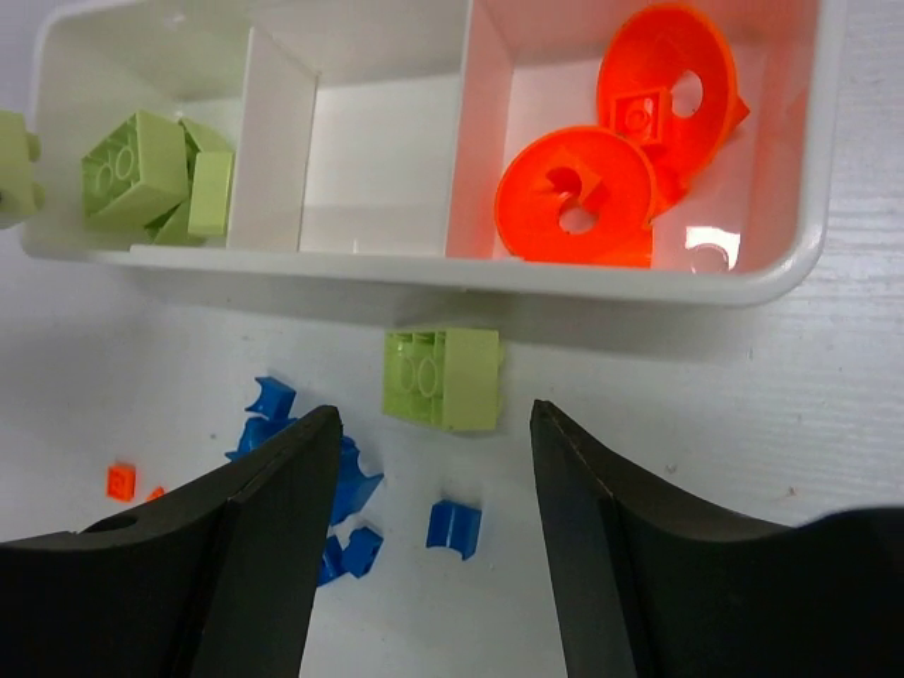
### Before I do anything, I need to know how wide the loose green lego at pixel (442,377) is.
Something like 31 mm.

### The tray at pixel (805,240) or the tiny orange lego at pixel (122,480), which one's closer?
That's the tray.

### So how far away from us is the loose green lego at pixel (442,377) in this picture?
Somewhere near 182 mm.

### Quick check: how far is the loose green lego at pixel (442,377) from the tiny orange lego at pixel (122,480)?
About 198 mm, straight-line.

